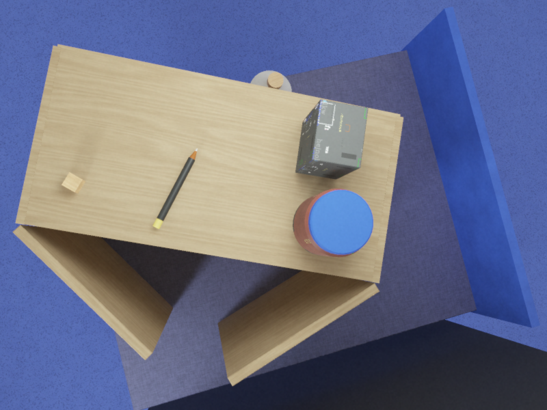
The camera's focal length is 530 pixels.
Compare the box at (x=331, y=140) with the spot at pixel (x=256, y=309): which one is closer to the camera? -> the box at (x=331, y=140)
Compare the spot at pixel (x=258, y=299) with the pen at (x=175, y=190): which one is closer to the camera? -> the pen at (x=175, y=190)
Compare the spot at pixel (x=519, y=106) with the jar at (x=333, y=223): which one is closer to the camera? -> the jar at (x=333, y=223)
Compare the spot at pixel (x=417, y=365) with the spot at pixel (x=221, y=236): which one is closer to the camera? -> the spot at pixel (x=221, y=236)
Find the depth of the block at (x=73, y=182). Round it. -> 72 cm
Along the viewing direction, how far away is the spot at pixel (x=137, y=136)? Round it. -> 75 cm
